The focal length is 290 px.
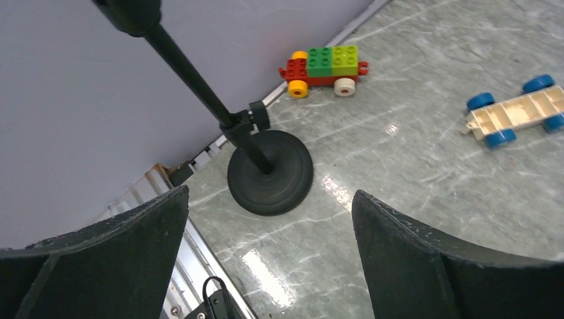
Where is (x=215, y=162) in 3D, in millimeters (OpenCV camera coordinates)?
(-93, 2, 408)

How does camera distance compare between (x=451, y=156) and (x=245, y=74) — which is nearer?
(x=451, y=156)

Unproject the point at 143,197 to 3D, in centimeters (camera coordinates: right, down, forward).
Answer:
(-19.7, 5.1, 41.1)

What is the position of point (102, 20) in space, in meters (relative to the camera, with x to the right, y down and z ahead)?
(-0.148, -0.117, 0.236)

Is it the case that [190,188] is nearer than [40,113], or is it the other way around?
[40,113]

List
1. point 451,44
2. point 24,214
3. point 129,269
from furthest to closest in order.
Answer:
point 451,44 > point 24,214 > point 129,269

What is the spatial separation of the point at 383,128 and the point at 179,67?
27.8 centimetres

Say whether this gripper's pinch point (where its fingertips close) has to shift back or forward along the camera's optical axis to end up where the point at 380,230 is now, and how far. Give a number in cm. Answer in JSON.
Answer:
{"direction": "back", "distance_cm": 4.1}

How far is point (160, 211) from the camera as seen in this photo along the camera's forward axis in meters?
0.116

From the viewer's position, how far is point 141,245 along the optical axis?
0.327 ft

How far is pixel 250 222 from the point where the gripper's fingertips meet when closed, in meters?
0.233

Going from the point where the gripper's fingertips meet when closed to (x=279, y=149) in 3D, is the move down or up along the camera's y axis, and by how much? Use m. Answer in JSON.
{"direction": "up", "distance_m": 0.032}

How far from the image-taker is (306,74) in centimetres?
38.6

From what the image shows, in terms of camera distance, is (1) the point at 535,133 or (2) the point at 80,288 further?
(1) the point at 535,133

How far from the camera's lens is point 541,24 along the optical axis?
36.9cm

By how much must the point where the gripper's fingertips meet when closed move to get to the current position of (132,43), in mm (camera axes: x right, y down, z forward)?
(-133, -128, 116)

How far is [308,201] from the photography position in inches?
14.32

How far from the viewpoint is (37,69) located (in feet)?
0.756

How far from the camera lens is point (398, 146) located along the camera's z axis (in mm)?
360

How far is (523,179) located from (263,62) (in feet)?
1.138

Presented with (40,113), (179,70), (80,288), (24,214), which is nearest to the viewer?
(80,288)

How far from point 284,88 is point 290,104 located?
36 millimetres

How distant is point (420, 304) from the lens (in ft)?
0.253

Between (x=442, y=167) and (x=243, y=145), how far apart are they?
239mm

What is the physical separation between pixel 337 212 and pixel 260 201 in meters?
0.096

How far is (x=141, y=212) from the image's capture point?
0.343 feet

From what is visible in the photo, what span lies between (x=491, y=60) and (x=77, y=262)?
46.5 cm
